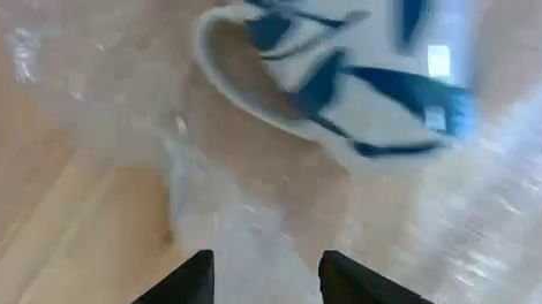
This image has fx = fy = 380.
How far are the pincers' tips from the bubble wrap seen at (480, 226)?
Answer: 187 millimetres
